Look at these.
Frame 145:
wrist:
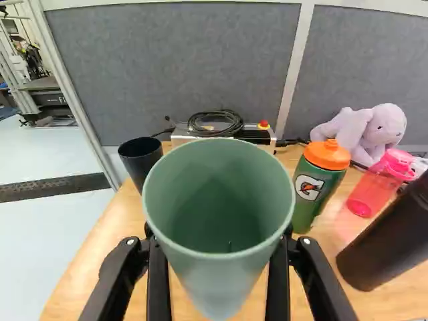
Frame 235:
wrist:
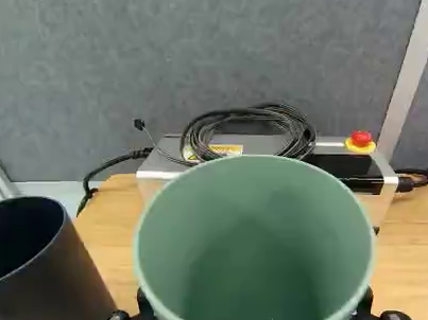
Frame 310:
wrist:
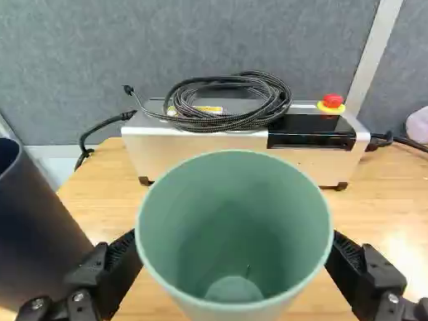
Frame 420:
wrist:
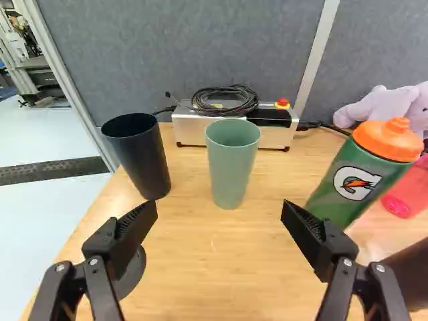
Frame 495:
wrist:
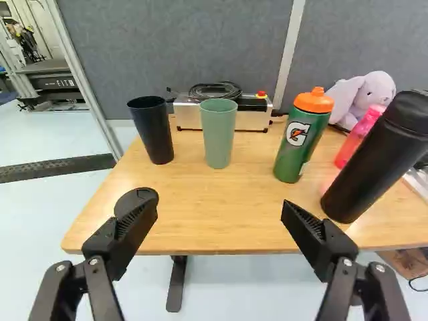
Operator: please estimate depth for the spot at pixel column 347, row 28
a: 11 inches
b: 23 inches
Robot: b
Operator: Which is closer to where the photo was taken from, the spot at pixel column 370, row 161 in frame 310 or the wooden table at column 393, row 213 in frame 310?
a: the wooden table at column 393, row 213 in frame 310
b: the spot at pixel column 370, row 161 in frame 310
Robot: a
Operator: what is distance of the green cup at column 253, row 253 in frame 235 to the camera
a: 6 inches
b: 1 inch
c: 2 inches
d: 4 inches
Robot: a
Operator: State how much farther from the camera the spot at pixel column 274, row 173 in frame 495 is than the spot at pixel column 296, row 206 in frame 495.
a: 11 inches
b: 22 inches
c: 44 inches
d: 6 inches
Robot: a
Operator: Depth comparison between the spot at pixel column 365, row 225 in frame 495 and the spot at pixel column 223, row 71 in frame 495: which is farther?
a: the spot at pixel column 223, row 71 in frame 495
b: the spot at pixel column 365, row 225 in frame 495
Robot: a
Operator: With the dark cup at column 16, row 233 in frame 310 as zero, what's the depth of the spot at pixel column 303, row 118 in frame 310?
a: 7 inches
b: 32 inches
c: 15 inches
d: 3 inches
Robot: a
